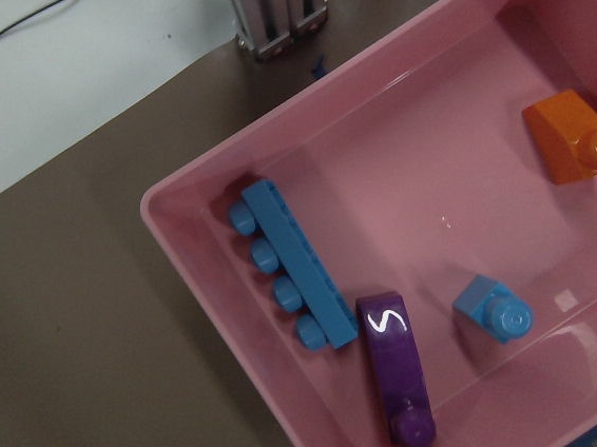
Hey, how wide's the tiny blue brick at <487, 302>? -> 0.031 meters
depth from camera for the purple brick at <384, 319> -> 0.337 meters
